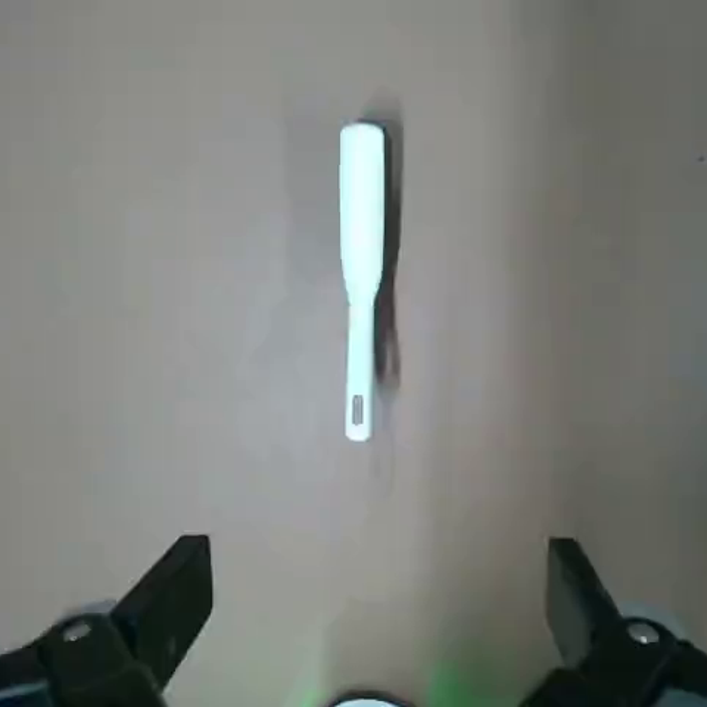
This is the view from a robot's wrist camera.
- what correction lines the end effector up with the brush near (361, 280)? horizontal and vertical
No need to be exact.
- left: 4 cm and up: 8 cm
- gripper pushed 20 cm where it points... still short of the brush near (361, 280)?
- yes
